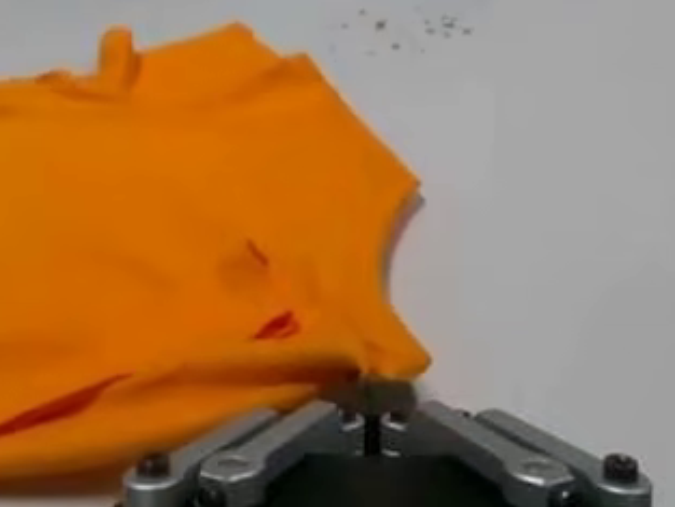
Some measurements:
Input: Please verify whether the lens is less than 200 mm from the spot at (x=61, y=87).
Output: No
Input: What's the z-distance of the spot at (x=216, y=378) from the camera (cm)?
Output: Approximately 27.4 cm
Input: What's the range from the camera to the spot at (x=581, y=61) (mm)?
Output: Approximately 508 mm
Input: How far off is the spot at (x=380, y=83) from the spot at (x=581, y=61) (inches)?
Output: Approximately 5.9 in
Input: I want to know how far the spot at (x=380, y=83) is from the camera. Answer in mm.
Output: Approximately 489 mm
